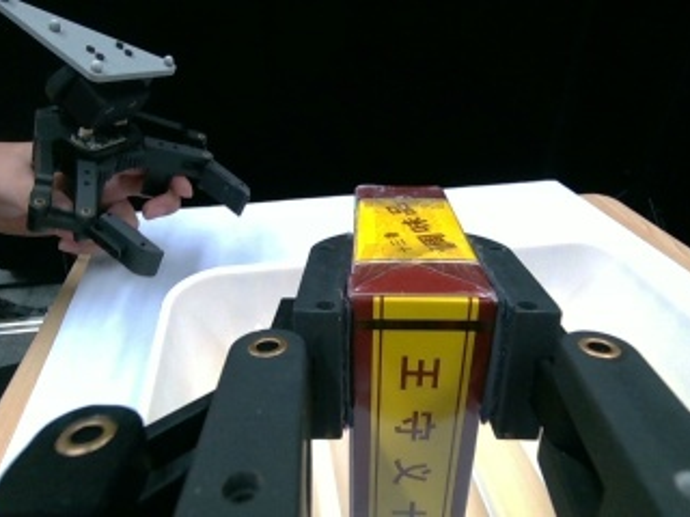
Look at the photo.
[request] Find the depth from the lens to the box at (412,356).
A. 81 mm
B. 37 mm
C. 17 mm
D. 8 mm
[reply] A
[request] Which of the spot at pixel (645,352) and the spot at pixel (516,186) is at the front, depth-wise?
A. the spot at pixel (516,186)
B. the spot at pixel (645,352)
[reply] B
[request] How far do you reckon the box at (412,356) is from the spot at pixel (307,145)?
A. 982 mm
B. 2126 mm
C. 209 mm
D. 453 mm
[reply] A
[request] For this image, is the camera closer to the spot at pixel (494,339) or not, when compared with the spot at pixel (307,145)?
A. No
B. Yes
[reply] B
